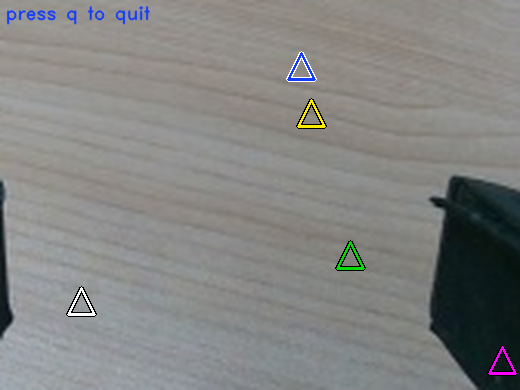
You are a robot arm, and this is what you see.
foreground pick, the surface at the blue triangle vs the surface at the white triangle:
surface at the white triangle
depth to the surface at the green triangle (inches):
7
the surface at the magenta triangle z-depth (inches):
4
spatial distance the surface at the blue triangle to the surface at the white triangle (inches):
4
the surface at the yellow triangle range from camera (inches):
8
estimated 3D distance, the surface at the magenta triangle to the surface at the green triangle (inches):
3
